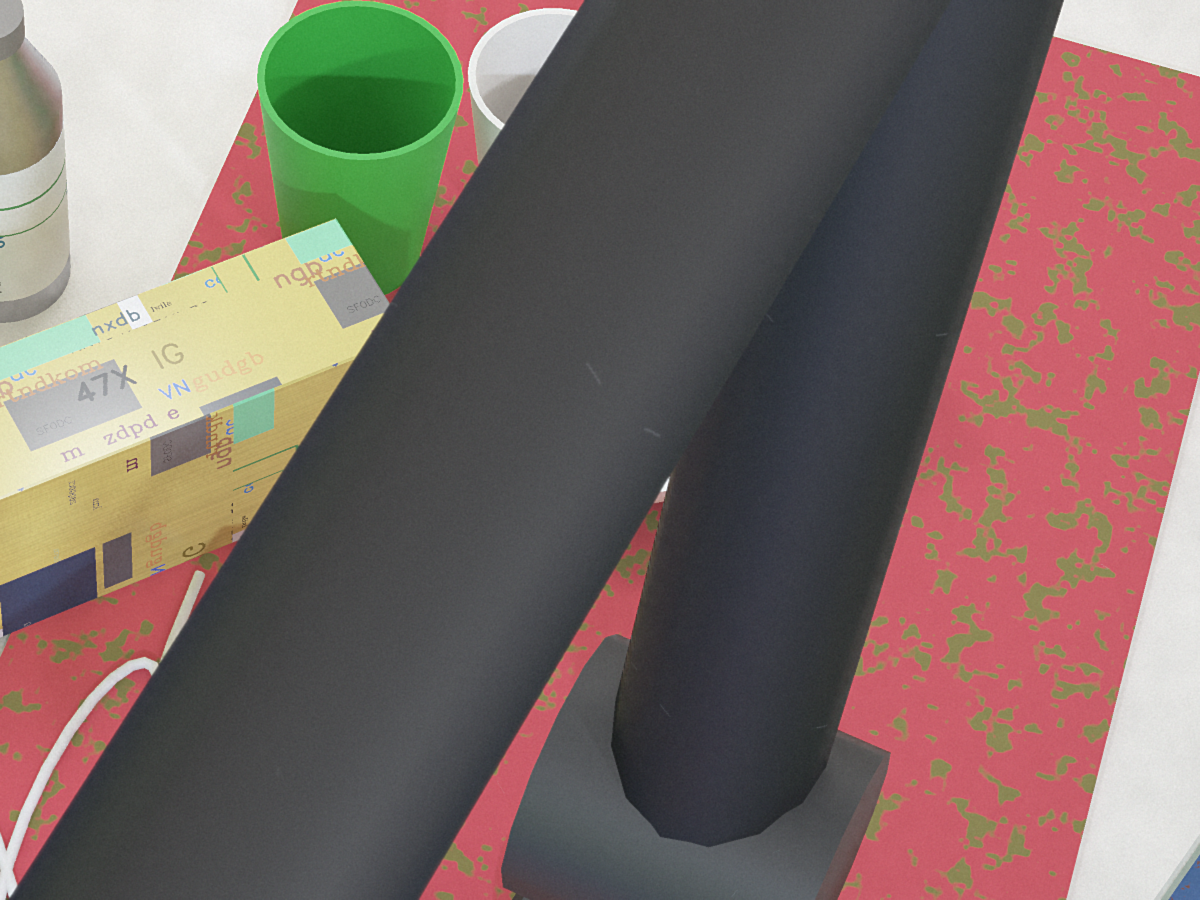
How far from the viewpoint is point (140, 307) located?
1482mm

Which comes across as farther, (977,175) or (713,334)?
(977,175)

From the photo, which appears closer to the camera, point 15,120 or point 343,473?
point 343,473

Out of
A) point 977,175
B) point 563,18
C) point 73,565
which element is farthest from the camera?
point 563,18

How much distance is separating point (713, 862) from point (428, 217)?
1.339 feet

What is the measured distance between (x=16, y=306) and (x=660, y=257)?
0.80 m

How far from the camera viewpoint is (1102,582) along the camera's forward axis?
1562 mm

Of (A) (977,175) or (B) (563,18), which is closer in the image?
(A) (977,175)

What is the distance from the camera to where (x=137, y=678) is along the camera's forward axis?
1501 millimetres

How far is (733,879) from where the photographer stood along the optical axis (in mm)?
1271

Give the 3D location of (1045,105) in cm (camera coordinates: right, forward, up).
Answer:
(19.5, 170.1, 15.1)

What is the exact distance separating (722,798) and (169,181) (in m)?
0.50

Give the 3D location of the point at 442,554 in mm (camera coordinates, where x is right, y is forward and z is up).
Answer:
(-32, 797, -21)

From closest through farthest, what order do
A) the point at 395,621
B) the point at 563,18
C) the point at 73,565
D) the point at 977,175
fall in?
the point at 395,621
the point at 977,175
the point at 73,565
the point at 563,18

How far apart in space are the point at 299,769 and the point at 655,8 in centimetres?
19.3

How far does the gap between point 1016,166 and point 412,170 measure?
29.4 centimetres

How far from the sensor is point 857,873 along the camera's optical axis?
1478mm

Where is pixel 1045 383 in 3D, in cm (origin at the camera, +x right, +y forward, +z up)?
(18.5, 161.6, 2.8)

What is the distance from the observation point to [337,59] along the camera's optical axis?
1578mm

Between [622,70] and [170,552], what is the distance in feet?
2.31

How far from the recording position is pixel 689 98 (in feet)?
2.77

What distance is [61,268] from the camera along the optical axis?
1590mm

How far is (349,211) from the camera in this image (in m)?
1.55
